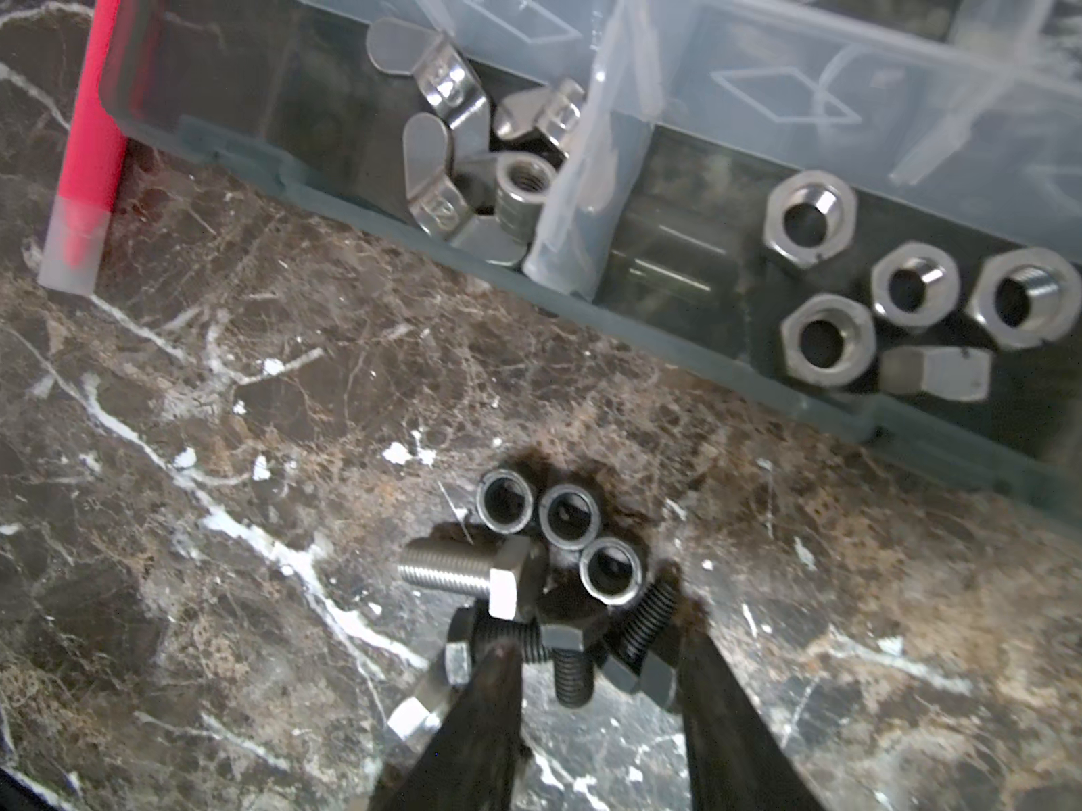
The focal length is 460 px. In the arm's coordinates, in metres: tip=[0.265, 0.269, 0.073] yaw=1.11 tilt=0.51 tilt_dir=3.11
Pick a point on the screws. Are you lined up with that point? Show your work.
Screws: at (458, 576)
Going straight down, the gripper lands at: (635, 571)
Error right in the image ≈ -0.058 m
Error up in the image ≈ -0.004 m
Image right, in the arm's axes = (cos(yaw), sin(yaw)) = (cos(1.11), sin(1.11)) = (0.445, 0.896)
Image up, in the arm's axes = (-sin(yaw), cos(yaw)) = (-0.896, 0.445)
Move = error right · image right + error up · image up = -0.058 · (0.445, 0.896) + (-0.004) · (-0.896, 0.445) = (-0.022, -0.054) m
New position = tip + move = (0.265, 0.269) + (-0.022, -0.054) = (0.243, 0.215) m
Length of the move = √((-0.022)² + (-0.054)²) = 0.058 m
Lined up (within 0.02 m)? 0.058 ≥ 0.02, so no
